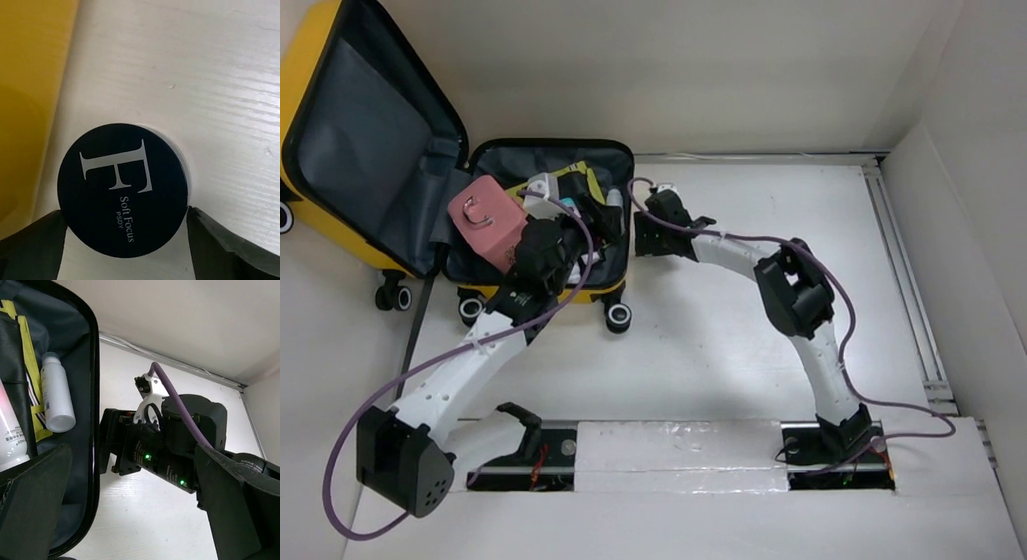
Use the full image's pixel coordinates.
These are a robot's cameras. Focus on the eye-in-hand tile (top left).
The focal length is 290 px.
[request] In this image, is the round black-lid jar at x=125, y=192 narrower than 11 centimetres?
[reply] yes
